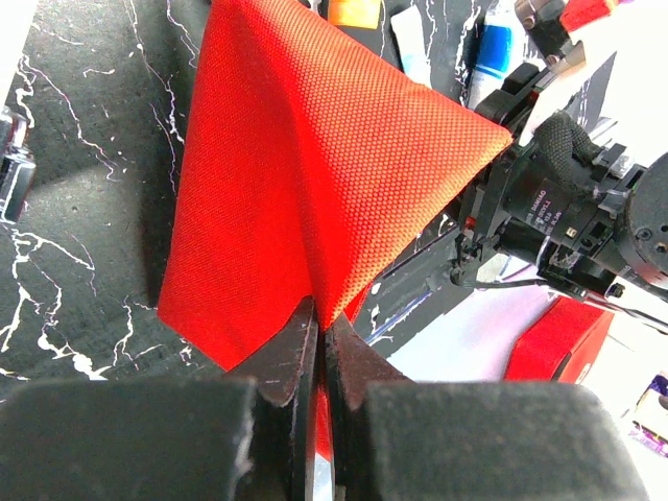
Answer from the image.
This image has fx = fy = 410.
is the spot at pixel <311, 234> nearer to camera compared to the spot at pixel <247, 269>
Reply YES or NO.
YES
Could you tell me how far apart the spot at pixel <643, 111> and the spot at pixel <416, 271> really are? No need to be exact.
~47 cm
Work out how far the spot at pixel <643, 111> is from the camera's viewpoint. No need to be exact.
~60 cm
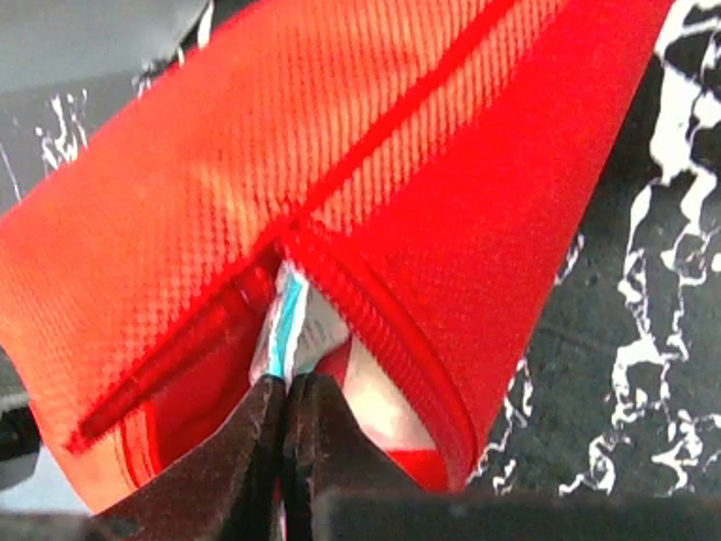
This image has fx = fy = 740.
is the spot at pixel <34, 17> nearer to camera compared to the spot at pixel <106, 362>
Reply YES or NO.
NO
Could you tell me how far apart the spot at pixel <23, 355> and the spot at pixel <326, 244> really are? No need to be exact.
~5 cm
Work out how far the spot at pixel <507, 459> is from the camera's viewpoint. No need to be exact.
~29 cm
